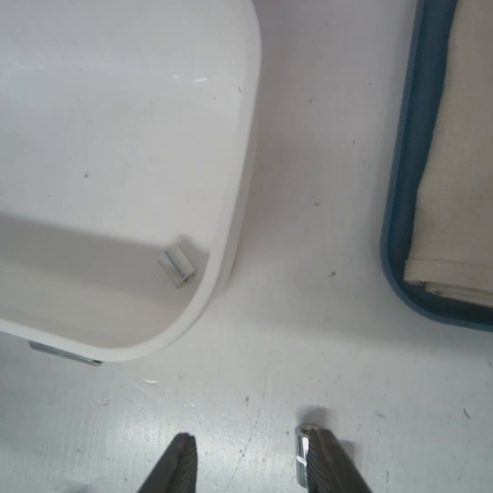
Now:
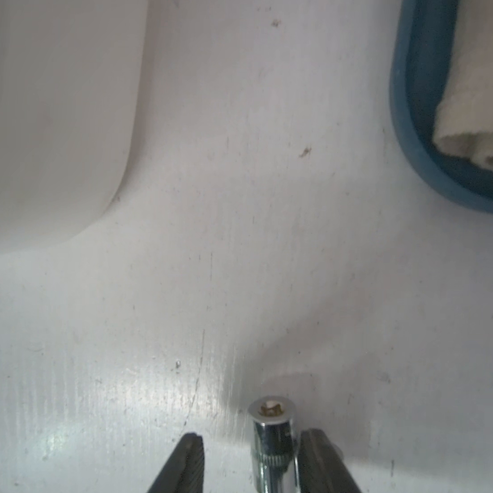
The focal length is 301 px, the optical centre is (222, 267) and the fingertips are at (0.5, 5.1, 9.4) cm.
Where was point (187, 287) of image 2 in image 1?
[256, 349]
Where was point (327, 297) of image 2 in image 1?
[344, 361]
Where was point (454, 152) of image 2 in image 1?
[415, 283]
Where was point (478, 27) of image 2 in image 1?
[423, 229]
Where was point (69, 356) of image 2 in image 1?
[174, 389]
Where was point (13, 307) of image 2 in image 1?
[140, 354]
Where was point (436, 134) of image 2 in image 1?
[404, 276]
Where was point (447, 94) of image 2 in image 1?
[409, 258]
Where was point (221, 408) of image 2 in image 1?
[274, 429]
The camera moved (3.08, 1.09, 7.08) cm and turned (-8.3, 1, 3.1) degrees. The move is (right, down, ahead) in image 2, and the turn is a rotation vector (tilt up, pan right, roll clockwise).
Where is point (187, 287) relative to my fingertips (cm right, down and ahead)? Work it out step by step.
In image 1: (256, 349)
Lens distortion: small
Without the rotation = (256, 349) rotated by (8.3, -1, -3.1) degrees = (253, 302)
Shift in x = 253 - 187 = 66 px
Pixels from centre = 253 - 222 = 31 px
Depth = (focal length · move right - pixels from centre · move ahead) / shift = (301 · 3.08 - 31 · 7.08) / 66 = (927.08 - 219.48) / 66 = 707.6 / 66 = 10.7 cm
Right of the camera = (x - centre x) · depth / focal length = (187 - 222) · 10.7 / 301 = -1.2 cm
Down from the camera = (y - centre y) · depth / focal length = (287 - 267) · 10.7 / 301 = 0.7 cm
From the fingertips = (right, down, depth) - fingertips = (-1.2, 0.7, 10.7) - (0.5, 5.1, 9.4) = (-1.7, -4.4, 1.3) cm
Would closing now pinch that exact spot? no
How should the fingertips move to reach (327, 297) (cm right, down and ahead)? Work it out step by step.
In image 1: (344, 361)
Lens distortion: small
Without the rotation = (344, 361) rotated by (8.3, -1, -3.1) degrees = (338, 308)
Shift in x = 338 - 327 = 11 px
Pixels from centre = 338 - 222 = 116 px
Depth = (focal length · move right - pixels from centre · move ahead) / shift = (301 · 3.08 - 116 · 7.08) / 11 = (927.08 - 821.28) / 11 = 105.8 / 11 = 9.6 cm
Right of the camera = (x - centre x) · depth / focal length = (327 - 222) · 9.6 / 301 = 3.3 cm
Down from the camera = (y - centre y) · depth / focal length = (297 - 267) · 9.6 / 301 = 1.0 cm
From the fingertips = (right, down, depth) - fingertips = (3.3, 1.0, 9.6) - (0.5, 5.1, 9.4) = (2.8, -4.1, 0.2) cm
Would closing now pinch that exact spot? no
